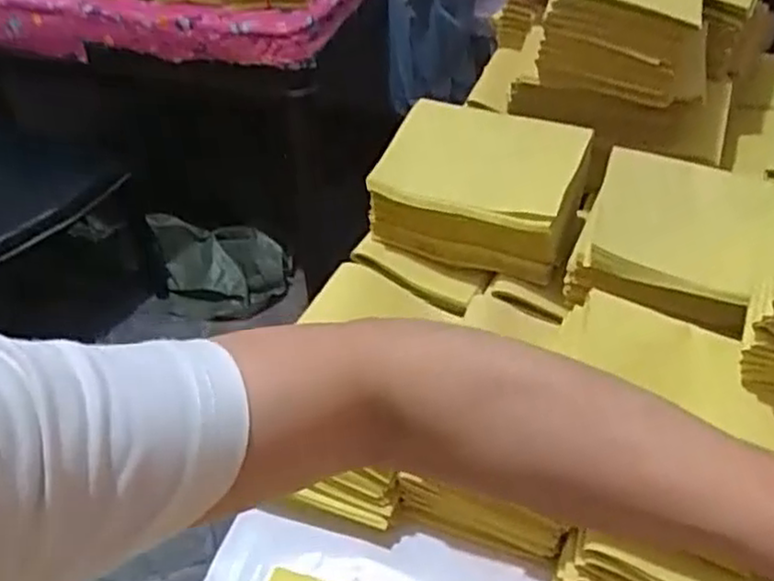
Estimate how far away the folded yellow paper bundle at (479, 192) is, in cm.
65.3
